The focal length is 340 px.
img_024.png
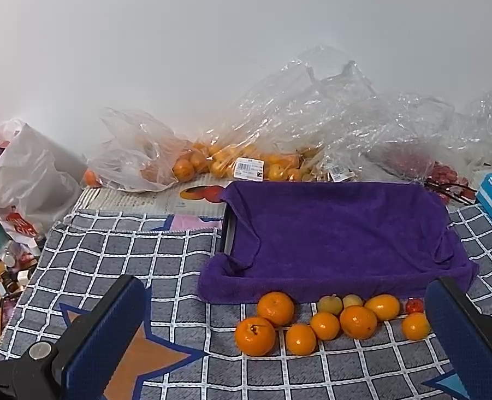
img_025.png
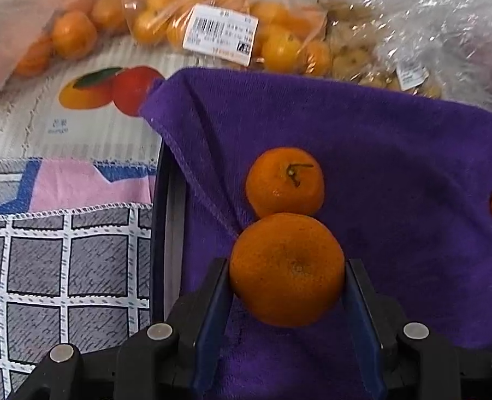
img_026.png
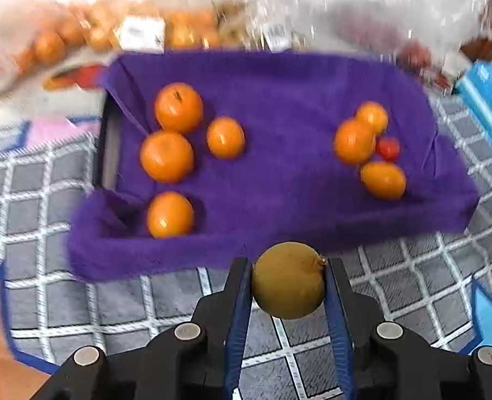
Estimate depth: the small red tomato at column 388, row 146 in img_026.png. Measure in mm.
298 millimeters.
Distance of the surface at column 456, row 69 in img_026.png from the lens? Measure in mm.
463 millimeters.
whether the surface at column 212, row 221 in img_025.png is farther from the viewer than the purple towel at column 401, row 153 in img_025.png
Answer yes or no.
No.
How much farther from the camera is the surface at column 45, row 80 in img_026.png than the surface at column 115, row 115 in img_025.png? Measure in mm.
99 millimeters.
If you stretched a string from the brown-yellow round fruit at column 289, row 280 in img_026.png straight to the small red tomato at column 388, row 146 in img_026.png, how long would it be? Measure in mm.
235 millimeters.
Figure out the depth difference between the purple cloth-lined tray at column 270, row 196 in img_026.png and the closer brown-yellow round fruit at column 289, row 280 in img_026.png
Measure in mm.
160 millimeters.
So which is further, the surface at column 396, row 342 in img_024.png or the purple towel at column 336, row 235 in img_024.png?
The purple towel at column 336, row 235 in img_024.png.
